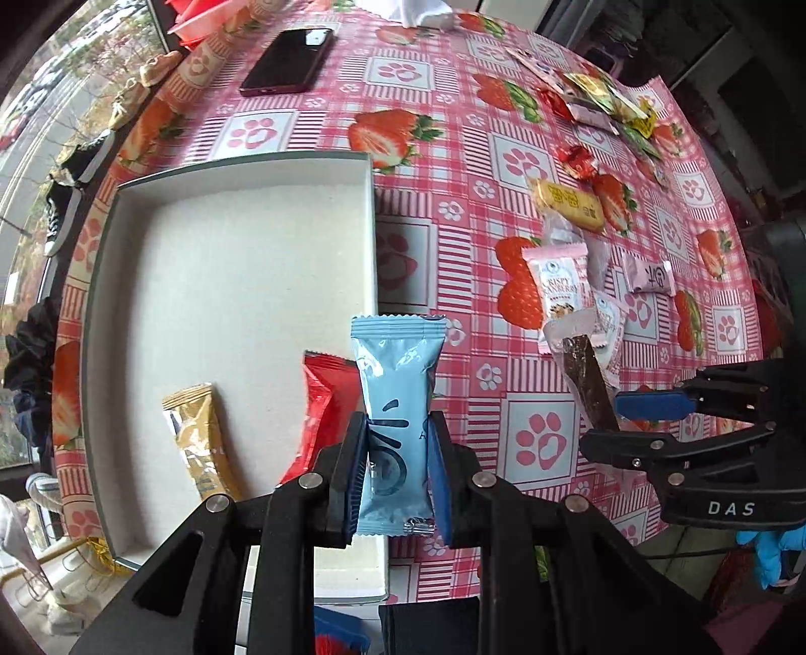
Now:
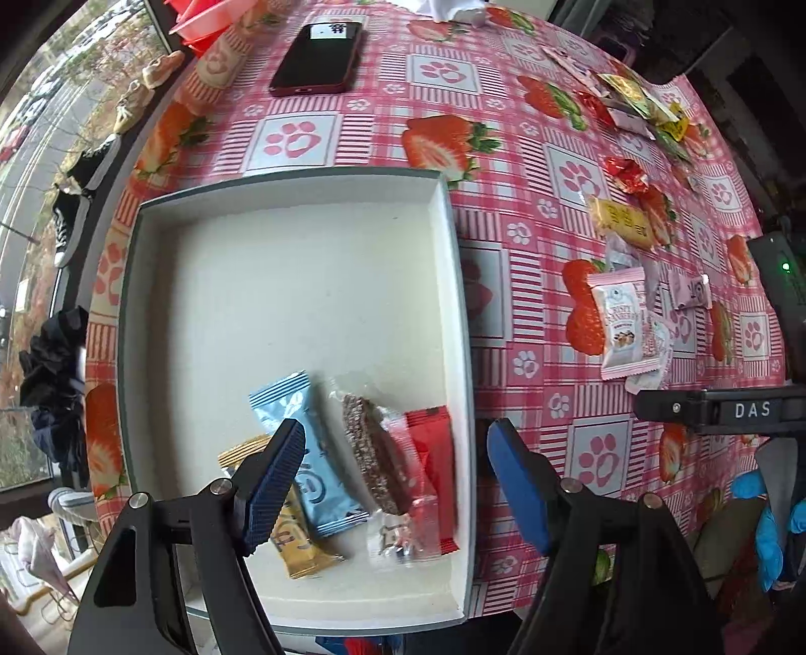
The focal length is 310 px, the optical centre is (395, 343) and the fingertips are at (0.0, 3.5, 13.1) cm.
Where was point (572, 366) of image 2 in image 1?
[505, 338]
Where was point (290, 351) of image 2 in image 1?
[232, 316]
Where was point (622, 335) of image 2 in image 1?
[559, 307]
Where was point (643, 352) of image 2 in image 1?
[585, 326]
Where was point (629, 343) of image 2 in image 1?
[568, 316]
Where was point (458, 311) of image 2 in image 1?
[371, 278]
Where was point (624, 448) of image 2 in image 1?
[572, 430]
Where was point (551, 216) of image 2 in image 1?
[488, 196]
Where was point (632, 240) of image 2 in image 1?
[579, 221]
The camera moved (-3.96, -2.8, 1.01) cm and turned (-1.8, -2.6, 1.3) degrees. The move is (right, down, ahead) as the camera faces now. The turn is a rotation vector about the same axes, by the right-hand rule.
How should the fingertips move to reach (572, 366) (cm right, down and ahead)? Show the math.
In image 1: (505, 338)
Lens distortion: too large to triangulate
Estimated depth ≈ 19.3 cm
Right of the camera ≈ 12.5 cm
Down from the camera ≈ 1.6 cm
Offset = (right, down, depth) − fingertips = (12.5, 1.6, 19.3) − (0.0, 3.5, 13.1) = (12.5, -1.9, 6.2) cm
Is that point where the fingertips would close? no
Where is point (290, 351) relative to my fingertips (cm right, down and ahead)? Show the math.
In image 1: (232, 316)
Lens distortion: too large to triangulate
Estimated depth ≈ 17.3 cm
Right of the camera ≈ -6.1 cm
Down from the camera ≈ 0.5 cm
Offset = (right, down, depth) − fingertips = (-6.1, 0.5, 17.3) − (0.0, 3.5, 13.1) = (-6.1, -3.0, 4.2) cm
Is that point where the fingertips would close? no
